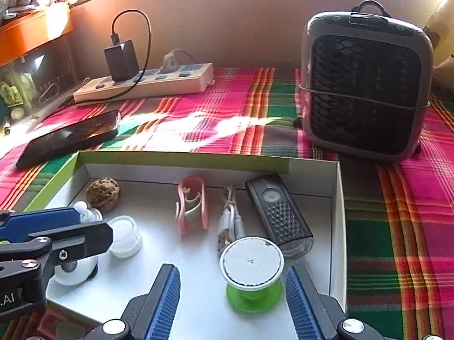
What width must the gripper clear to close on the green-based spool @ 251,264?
3.0 cm
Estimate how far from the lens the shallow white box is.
15.1 cm
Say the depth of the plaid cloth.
16.6 cm
